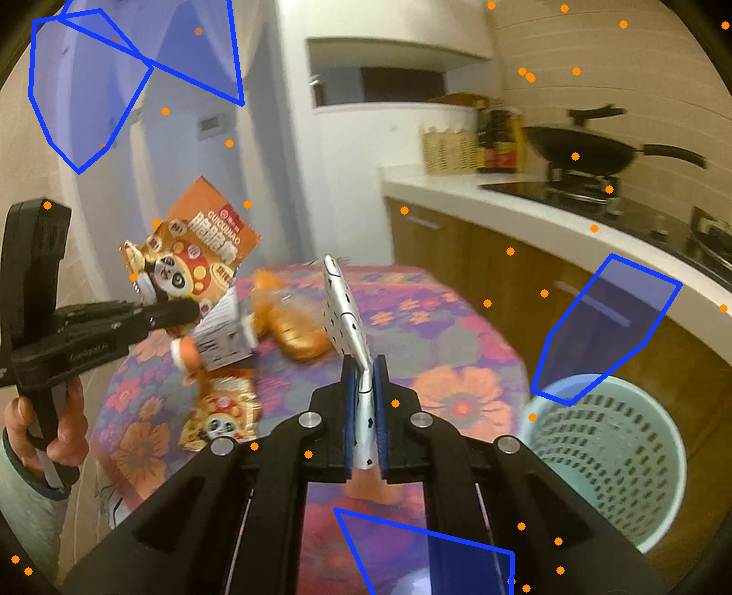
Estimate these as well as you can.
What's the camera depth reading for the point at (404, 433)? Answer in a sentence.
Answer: The point at (404, 433) is at a depth of 7.6cm.
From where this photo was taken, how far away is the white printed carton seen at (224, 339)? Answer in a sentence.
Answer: From where the picture was taken, the white printed carton seen at (224, 339) is about 25.8cm away.
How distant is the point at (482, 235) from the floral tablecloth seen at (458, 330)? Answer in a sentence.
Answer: The segment joining the floral tablecloth seen at (458, 330) and the point at (482, 235) has a length of 27.8cm.
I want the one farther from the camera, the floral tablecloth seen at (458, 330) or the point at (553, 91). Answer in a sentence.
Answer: Between the point at (553, 91) and the floral tablecloth seen at (458, 330), the one that lies farther from the camera is the point at (553, 91).
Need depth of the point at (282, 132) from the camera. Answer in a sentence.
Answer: Relative to the camera, the point at (282, 132) sits at a depth of 87.4cm.
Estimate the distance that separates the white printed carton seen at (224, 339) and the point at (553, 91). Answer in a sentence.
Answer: The point at (553, 91) lies at a distance from the white printed carton seen at (224, 339) of about 115.3cm.
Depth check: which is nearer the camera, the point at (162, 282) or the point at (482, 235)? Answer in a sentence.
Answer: The point at (162, 282) and the point at (482, 235) differ in depth, and the closer of them is the point at (162, 282).
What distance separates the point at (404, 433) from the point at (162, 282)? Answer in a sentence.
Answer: The direct distance between the point at (404, 433) and the point at (162, 282) works out to 18.8cm.
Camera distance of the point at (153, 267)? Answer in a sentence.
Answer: Along the camera's viewing axis, the point at (153, 267) is 15.9cm out.
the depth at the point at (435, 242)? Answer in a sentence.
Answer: The camera sees the point at (435, 242) at a depth of 69.3cm.
